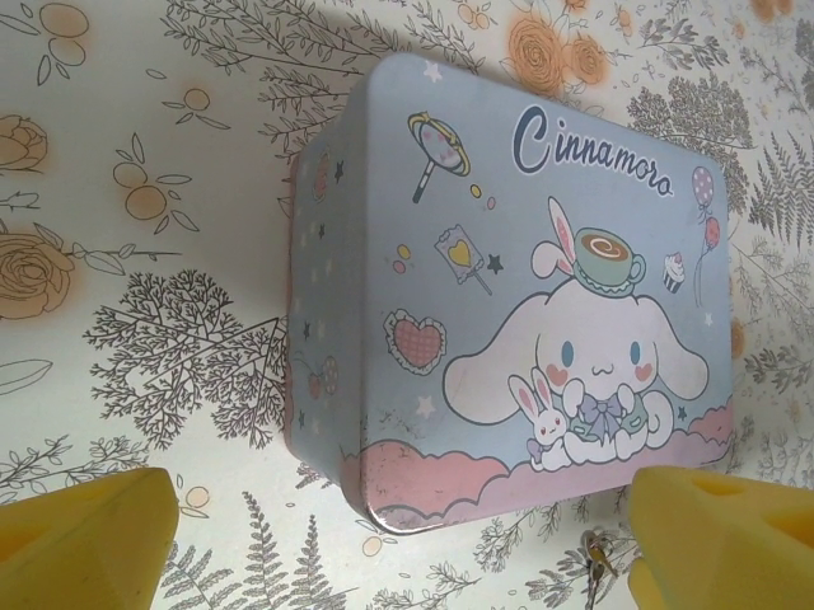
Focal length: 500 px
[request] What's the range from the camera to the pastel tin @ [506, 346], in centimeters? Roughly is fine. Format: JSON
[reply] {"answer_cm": 15}
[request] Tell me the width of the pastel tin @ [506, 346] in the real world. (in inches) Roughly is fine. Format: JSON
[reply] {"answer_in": 5}
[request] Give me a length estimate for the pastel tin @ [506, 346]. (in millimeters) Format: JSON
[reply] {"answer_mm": 180}
